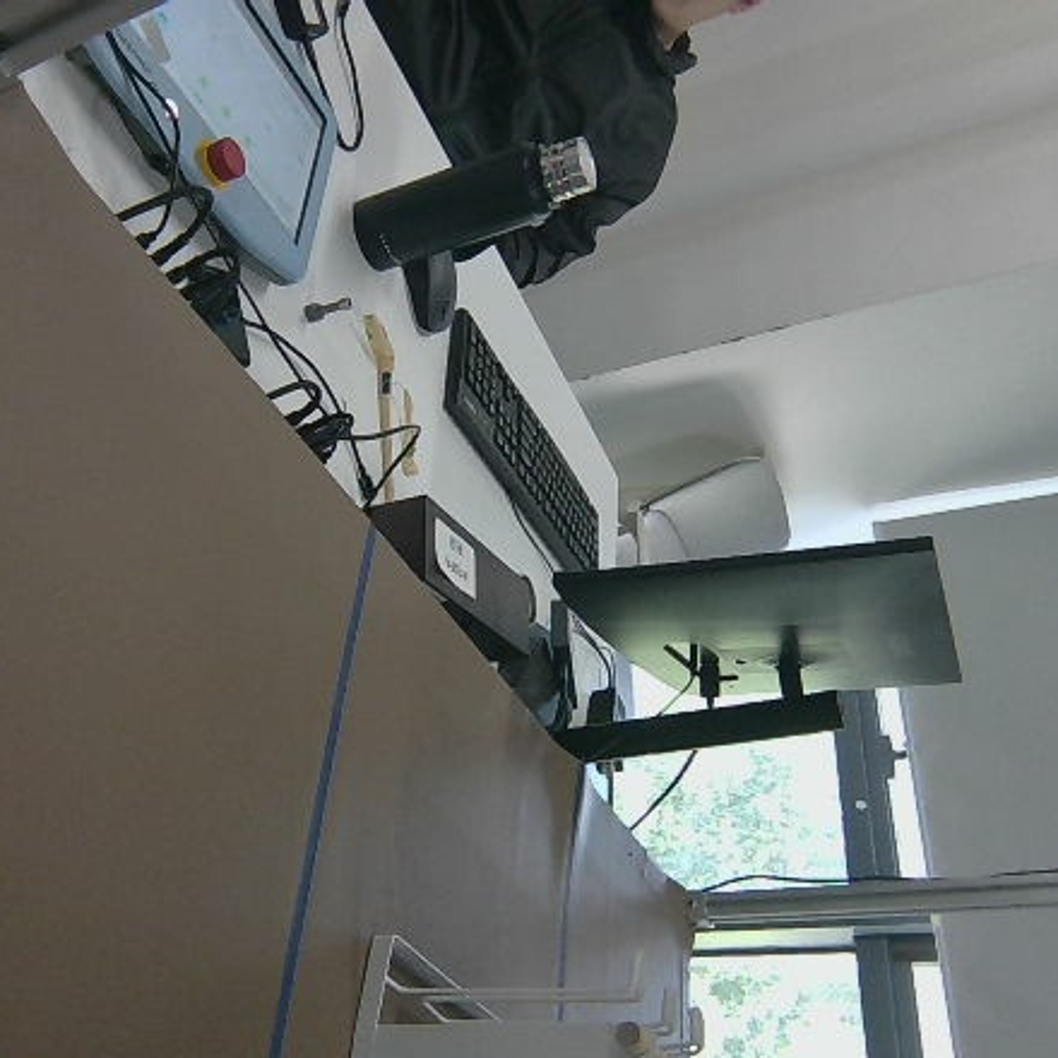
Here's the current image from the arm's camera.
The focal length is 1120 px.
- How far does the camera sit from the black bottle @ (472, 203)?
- Estimated at 40.3in.
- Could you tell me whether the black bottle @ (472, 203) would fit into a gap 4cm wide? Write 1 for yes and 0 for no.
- 0
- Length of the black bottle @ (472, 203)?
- I'd say 9.1in.
